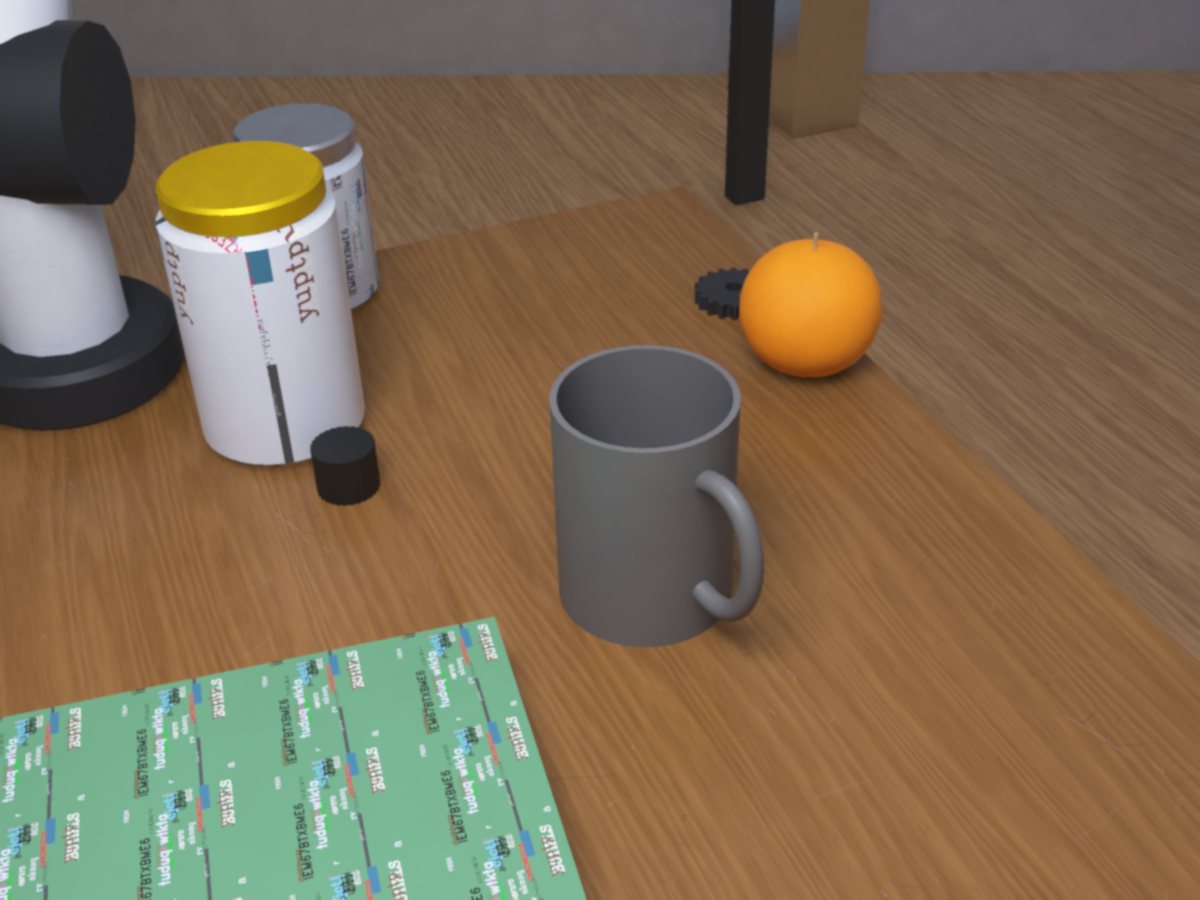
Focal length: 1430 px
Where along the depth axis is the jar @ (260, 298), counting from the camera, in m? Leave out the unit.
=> 0.697
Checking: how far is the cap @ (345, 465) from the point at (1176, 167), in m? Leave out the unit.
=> 2.745
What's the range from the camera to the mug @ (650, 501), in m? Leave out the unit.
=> 0.598
